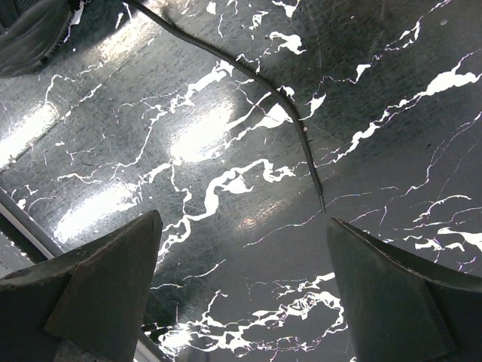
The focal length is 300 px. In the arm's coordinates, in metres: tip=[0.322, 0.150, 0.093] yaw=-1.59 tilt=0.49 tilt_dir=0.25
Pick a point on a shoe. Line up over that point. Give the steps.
Shoe: pixel (34, 26)
Where the gripper would land: (257, 166)
Offset right in the image ≈ -0.129 m
Offset up in the image ≈ 0.097 m
Image right, in the arm's axes = (cos(yaw), sin(yaw)) = (cos(-1.59), sin(-1.59)) = (-0.019, -1.000)
Image up, in the arm's axes = (-sin(yaw), cos(yaw)) = (1.000, -0.019)
Move = offset right × image right + offset up × image up = -0.129 × (-0.019, -1.000) + 0.097 × (1.000, -0.019) = (0.099, 0.127) m
Target = tip + move = (0.322, 0.150) + (0.099, 0.127) = (0.421, 0.277) m
Length of the move = √(0.099² + 0.127²) = 0.161 m
Lined up already (within 0.02 m)? 0.161 ≥ 0.02, so no
